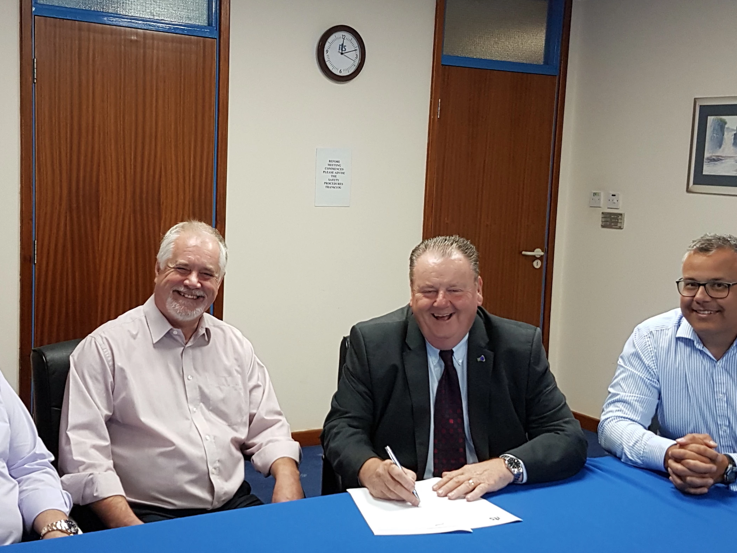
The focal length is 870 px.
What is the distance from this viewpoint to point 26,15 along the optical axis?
3.72 metres

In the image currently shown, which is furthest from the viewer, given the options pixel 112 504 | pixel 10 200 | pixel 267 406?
pixel 10 200

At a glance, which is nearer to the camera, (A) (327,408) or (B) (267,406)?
(B) (267,406)

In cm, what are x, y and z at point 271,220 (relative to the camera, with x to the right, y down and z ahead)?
(-50, -29, 447)

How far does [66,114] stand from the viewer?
3.88m

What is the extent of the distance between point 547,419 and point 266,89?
262 cm

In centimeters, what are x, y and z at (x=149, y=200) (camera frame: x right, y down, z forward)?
(-106, -36, 413)

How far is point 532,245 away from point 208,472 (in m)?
3.40

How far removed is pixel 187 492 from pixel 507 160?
337 centimetres

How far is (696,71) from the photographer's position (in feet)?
15.4

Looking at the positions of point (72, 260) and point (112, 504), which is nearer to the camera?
point (112, 504)

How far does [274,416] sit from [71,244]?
1.82m

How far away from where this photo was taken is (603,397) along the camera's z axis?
16.9 feet

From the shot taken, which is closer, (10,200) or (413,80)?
(10,200)

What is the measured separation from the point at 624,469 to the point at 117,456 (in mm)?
1362

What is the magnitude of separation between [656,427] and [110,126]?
9.07 ft

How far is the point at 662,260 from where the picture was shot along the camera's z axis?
4879 mm

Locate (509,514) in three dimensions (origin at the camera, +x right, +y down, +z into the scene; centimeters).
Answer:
(30, 52, 188)

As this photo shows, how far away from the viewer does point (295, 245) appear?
4566 millimetres

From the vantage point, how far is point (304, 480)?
4133mm

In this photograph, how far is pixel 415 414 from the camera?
2.31 meters

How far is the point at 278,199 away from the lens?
4.48 metres

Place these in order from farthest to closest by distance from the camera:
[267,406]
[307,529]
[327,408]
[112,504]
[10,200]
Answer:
[327,408]
[10,200]
[267,406]
[112,504]
[307,529]
